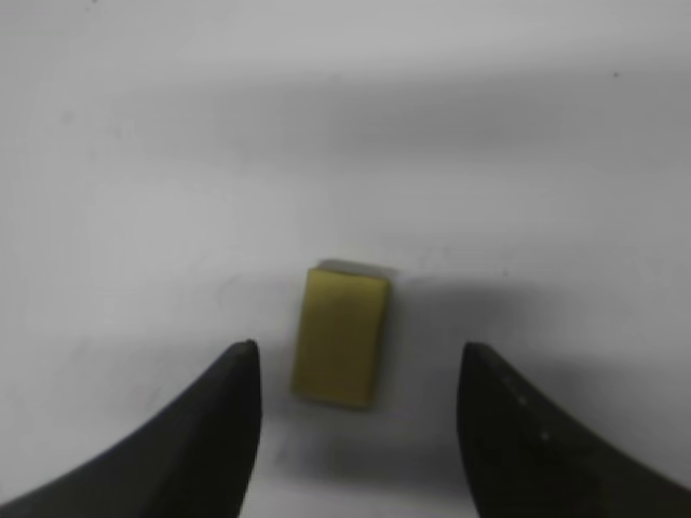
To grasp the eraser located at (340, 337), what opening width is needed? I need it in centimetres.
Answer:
2.2 centimetres.
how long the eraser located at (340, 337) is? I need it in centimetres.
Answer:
3.7 centimetres.
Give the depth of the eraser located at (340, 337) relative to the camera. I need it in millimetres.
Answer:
134 millimetres.
